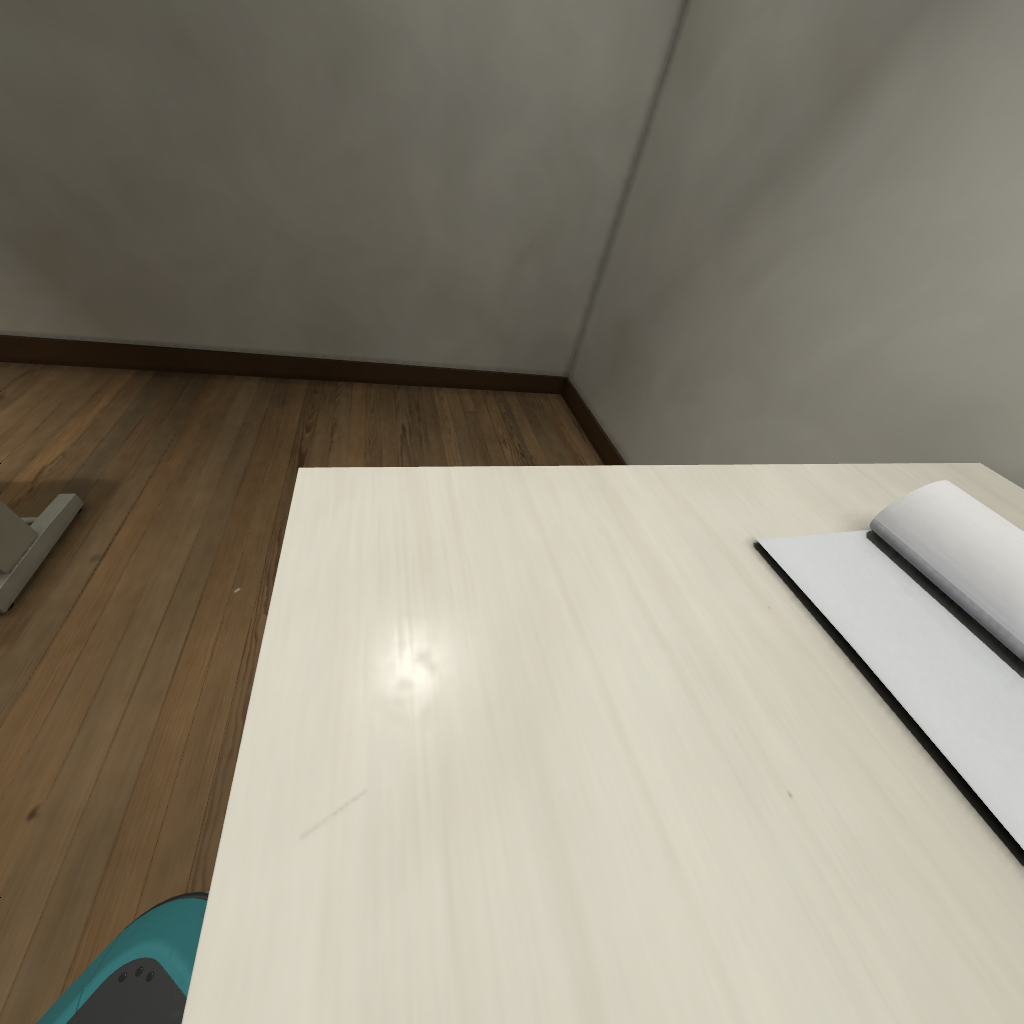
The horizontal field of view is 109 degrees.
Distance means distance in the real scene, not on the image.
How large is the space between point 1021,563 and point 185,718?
146.9 cm

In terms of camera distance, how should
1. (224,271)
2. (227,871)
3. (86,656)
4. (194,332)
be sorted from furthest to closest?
(194,332) > (224,271) > (86,656) > (227,871)

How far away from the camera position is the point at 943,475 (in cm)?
62.0

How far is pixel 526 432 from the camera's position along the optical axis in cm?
206.6

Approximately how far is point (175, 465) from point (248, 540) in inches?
20.37

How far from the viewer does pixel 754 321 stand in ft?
3.80

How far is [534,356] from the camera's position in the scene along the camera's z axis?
2240 millimetres

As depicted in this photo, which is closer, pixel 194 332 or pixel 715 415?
pixel 715 415

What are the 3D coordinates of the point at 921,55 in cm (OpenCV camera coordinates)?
(87.6, -97.6, 77.9)

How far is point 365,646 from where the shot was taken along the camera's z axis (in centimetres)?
24.5

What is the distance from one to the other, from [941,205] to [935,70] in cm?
28.2

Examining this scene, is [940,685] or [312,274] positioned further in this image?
[312,274]

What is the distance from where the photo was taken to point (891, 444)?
0.85 meters

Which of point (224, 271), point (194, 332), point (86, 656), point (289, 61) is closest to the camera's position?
point (86, 656)

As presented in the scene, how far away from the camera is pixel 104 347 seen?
1.68 meters

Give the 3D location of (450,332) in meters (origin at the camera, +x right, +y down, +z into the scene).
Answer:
(-0.341, -0.995, 2.018)

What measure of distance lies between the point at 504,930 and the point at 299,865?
101mm

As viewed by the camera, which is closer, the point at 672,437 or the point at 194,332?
the point at 672,437

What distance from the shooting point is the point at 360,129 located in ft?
4.57

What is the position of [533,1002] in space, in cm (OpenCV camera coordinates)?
(0.9, 21.2, 15.7)

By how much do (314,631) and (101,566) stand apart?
1.41m

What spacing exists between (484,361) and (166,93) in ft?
4.85

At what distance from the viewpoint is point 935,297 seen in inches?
30.51
